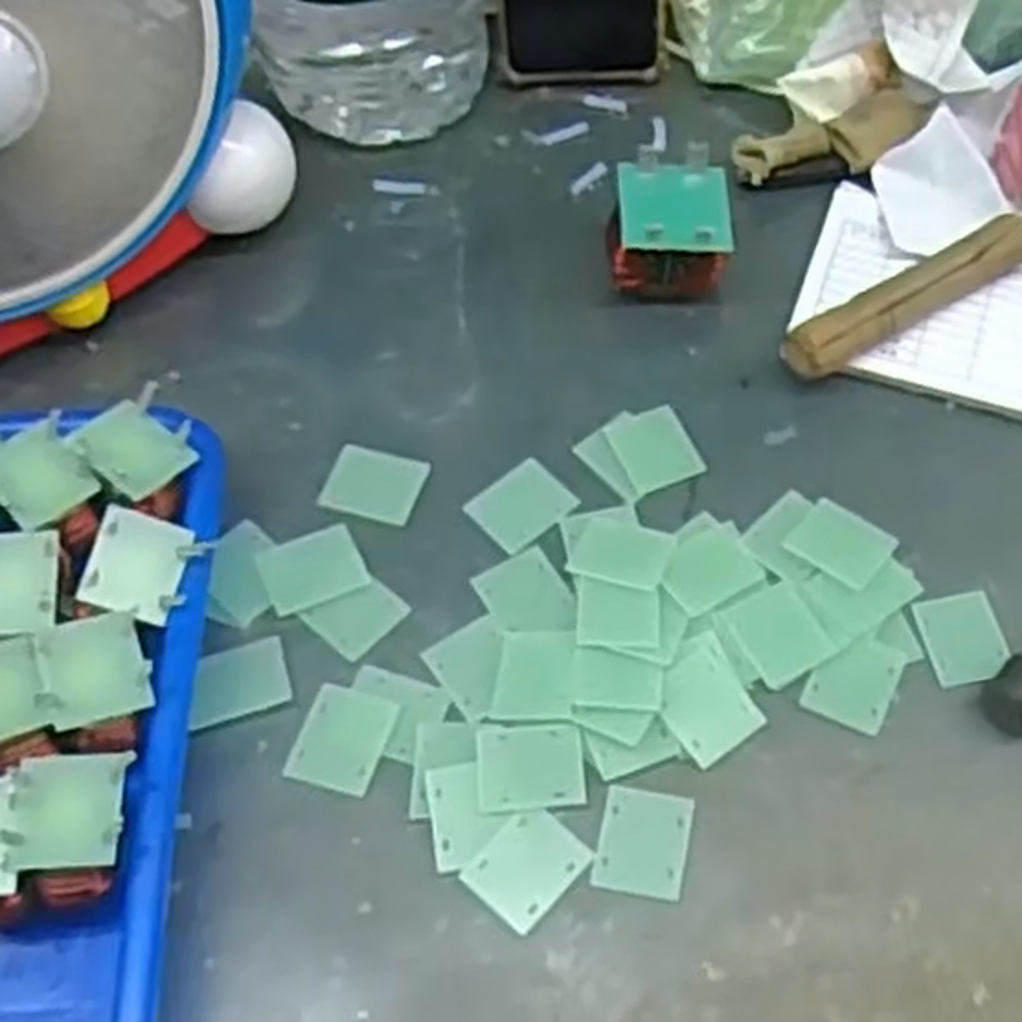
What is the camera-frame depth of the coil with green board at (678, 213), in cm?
55.6
